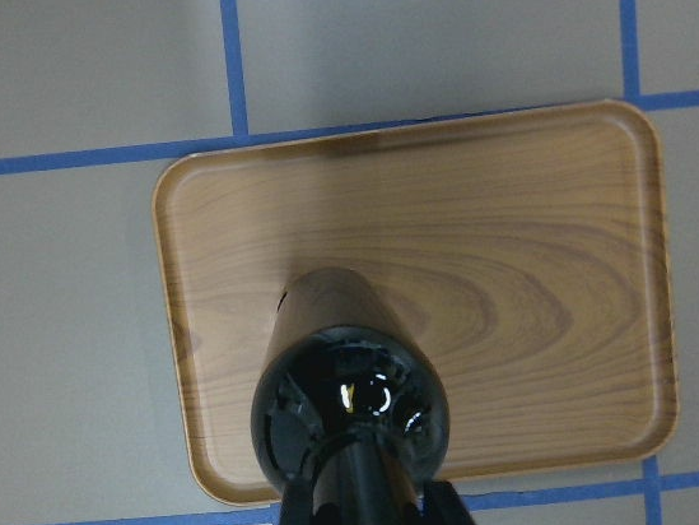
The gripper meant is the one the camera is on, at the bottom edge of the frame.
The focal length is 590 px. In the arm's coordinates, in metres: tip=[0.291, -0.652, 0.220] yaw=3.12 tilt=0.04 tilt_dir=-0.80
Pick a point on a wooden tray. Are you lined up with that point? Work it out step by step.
Wooden tray: at (525, 251)
Spot straight below the gripper: (368, 516)
Offset right in the picture ≈ 0.108 m
Offset up in the picture ≈ 0.074 m
Picture right, in the arm's axes = (cos(yaw), sin(yaw)) = (cos(3.12), sin(3.12)) = (-1.000, 0.022)
Picture up, in the arm's axes = (-sin(yaw), cos(yaw)) = (-0.022, -1.000)
Move = offset right × picture right + offset up × picture up = 0.108 × (-1.000, 0.022) + 0.074 × (-0.022, -1.000) = (-0.110, -0.072) m
New position = tip + move = (0.291, -0.652) + (-0.110, -0.072) = (0.181, -0.724) m
Length of the move = √((-0.110)² + (-0.072)²) = 0.131 m
Lined up (within 0.02 m)? 0.131 ≥ 0.02, so no
